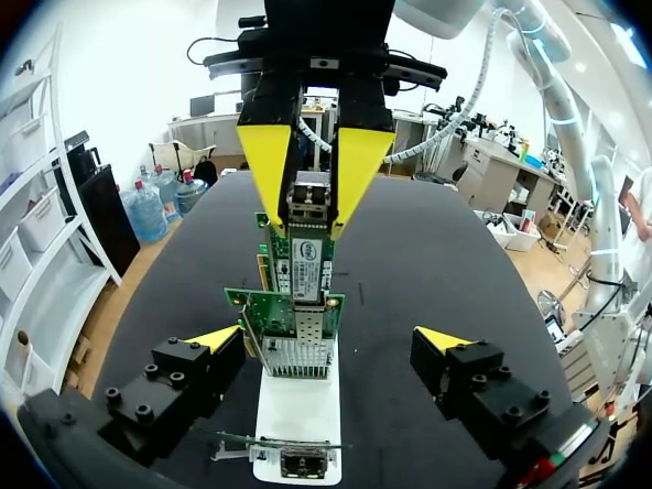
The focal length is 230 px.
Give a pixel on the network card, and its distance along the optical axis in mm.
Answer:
(295, 318), 131 mm

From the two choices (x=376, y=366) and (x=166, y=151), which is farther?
(x=166, y=151)

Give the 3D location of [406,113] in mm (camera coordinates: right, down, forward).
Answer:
(902, -1460, 2183)

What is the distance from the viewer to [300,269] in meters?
0.112

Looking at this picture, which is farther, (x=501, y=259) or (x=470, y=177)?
(x=470, y=177)

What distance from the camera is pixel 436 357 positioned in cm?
7.6

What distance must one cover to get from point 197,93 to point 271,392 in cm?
342.4

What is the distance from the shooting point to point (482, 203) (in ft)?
5.394

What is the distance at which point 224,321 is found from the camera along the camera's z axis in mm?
259

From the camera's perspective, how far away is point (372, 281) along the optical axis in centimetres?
32.9

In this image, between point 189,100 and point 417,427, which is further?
point 189,100

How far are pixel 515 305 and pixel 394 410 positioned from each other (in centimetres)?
28.4

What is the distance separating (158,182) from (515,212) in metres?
3.243

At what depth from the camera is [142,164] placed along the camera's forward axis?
66.55 inches

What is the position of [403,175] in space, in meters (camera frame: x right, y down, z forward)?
(0.982, -0.873, 2.733)

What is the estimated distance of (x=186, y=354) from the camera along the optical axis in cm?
6.4

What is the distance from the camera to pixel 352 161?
0.103 meters

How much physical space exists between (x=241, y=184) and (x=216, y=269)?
11.71 inches
